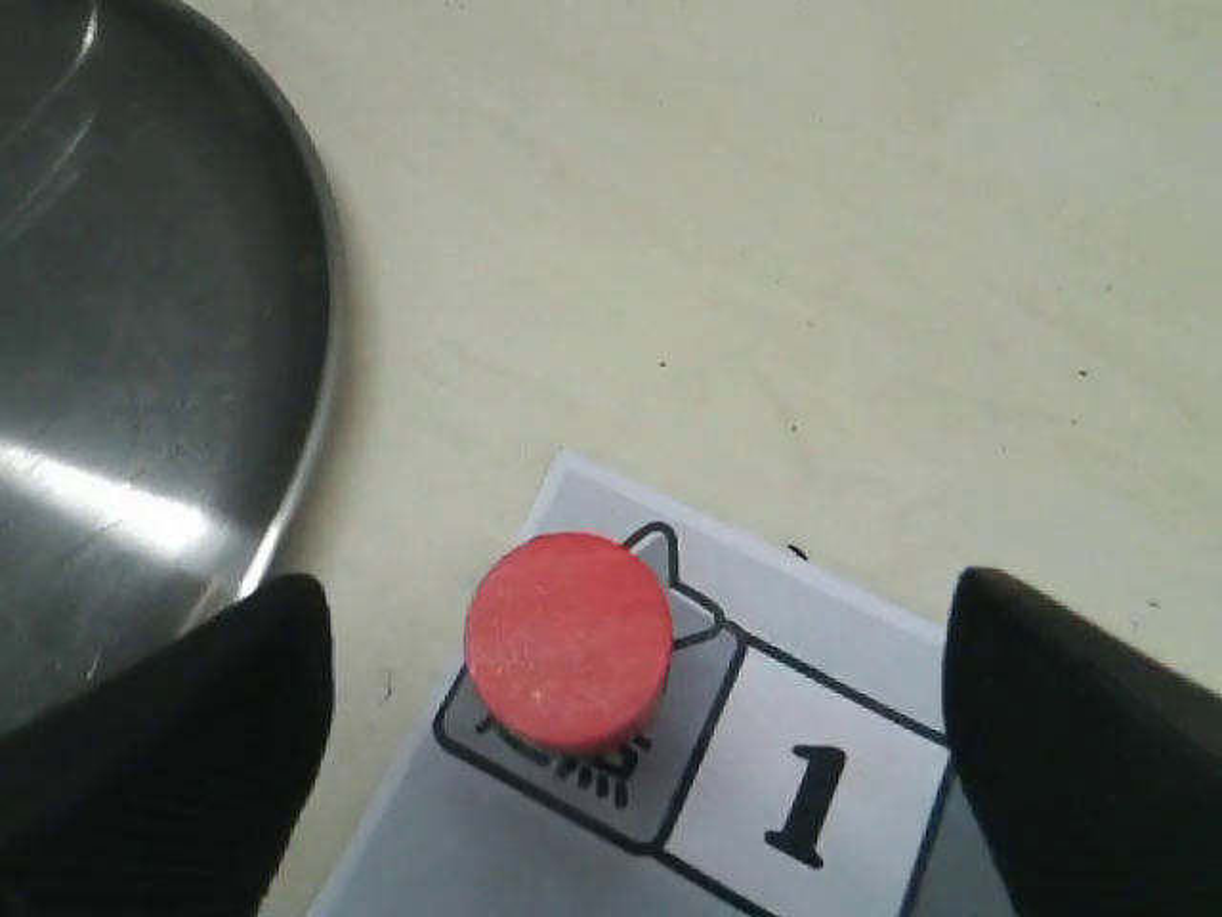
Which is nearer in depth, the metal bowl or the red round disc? red round disc
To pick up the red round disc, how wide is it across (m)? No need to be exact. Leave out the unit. 0.03
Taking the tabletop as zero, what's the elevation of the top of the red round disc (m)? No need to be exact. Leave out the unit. 0.05
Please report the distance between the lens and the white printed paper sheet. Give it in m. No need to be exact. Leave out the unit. 0.19
